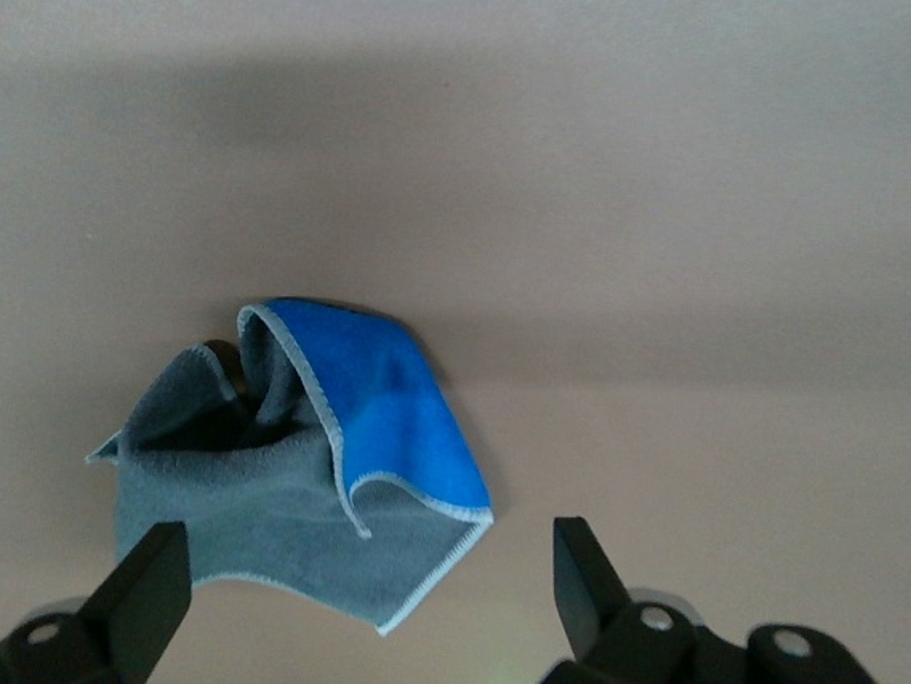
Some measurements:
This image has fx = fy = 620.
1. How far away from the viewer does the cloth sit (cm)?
24 cm.
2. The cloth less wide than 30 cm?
Yes.
